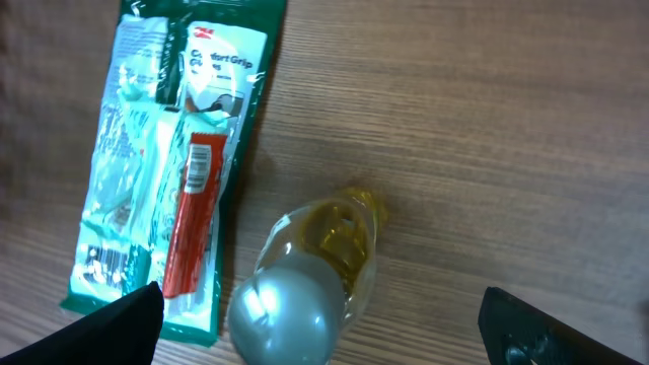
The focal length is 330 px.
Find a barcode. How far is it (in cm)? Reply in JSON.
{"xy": [199, 161], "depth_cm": 21.3}
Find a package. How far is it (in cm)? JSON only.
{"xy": [195, 45], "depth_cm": 24.8}
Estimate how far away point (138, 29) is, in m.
0.259
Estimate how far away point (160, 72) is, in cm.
25.6
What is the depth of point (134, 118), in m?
0.224
